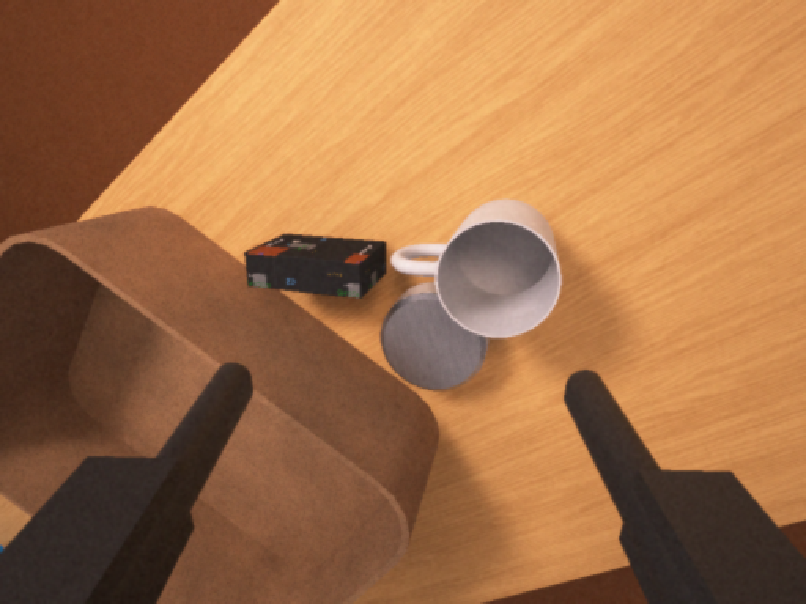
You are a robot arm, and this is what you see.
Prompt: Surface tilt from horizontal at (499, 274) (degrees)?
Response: 0 deg

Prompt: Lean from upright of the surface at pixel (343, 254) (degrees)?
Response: 1 deg

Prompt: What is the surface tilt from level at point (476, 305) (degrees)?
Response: 89 deg

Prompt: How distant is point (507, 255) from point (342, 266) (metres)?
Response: 0.124 m

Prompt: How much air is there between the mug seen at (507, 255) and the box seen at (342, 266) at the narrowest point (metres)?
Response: 0.018 m

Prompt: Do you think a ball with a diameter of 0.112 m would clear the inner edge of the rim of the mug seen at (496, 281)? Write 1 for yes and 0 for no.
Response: 0

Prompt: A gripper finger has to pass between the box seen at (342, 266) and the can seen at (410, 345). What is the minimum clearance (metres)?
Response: 0.022 m

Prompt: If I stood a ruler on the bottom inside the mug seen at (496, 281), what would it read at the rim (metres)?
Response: 0.076 m

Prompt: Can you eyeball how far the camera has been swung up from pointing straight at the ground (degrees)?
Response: 26 deg

